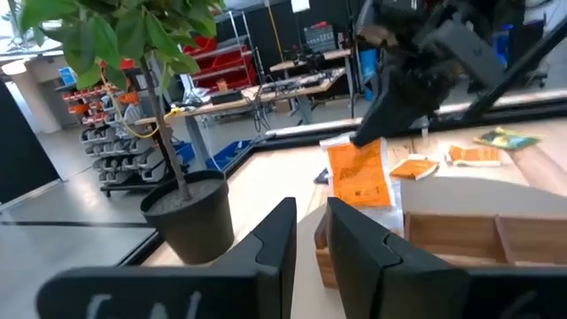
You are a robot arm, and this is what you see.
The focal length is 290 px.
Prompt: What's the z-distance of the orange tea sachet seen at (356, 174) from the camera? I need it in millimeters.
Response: I'd say 295 mm.

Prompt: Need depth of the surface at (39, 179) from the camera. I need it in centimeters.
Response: 372.8 cm from the camera.

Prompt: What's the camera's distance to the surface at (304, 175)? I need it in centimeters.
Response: About 57.2 cm.

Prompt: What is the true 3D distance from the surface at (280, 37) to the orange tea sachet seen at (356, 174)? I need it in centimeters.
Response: Best guess: 417.3 cm.

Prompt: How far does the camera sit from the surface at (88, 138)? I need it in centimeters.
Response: Looks like 295.4 cm.

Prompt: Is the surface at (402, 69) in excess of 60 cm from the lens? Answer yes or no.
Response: No.

